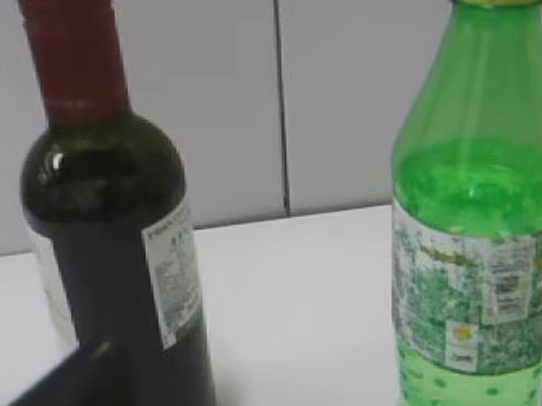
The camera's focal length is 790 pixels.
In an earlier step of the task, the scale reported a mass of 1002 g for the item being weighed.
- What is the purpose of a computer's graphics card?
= A graphics card processes and renders images for output to a display.
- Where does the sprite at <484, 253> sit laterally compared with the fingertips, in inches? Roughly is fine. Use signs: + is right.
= 2
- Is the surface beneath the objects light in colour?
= Yes, the surface beneath the objects is white.
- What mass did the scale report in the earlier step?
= The scale reported a mass of 1002 g.
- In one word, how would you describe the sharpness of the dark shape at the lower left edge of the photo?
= Blurry
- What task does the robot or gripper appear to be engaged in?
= Approaching bottles, possibly to grasp one.
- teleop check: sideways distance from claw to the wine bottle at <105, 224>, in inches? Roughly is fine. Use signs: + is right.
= -3
